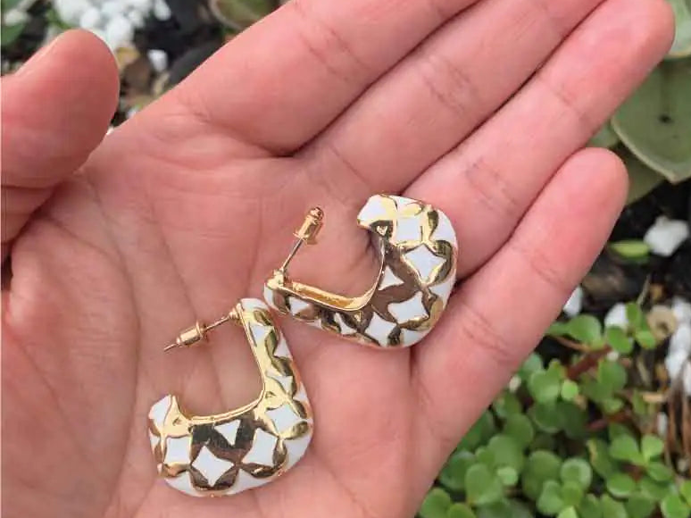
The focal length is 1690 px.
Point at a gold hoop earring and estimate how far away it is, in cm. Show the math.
Pixel: (240, 429)
Endpoints: (190, 494), (282, 336)
Size in pixels = √((282 - 190)² + (494 - 336)²) = 183 px
Real size ≈ 3.5 cm
Depth = focal length · real size / size in pixels = 1690 · 3.5 / 183 = 32.3 cm
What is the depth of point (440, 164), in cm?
35.2
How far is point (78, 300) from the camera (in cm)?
31.1
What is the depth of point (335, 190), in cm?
35.0
